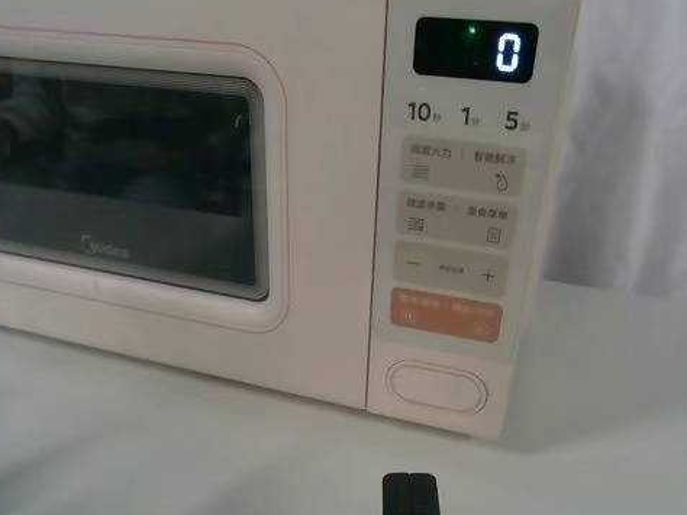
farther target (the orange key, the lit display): the orange key
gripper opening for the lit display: 24 mm
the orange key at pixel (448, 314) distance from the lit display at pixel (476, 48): 130 mm
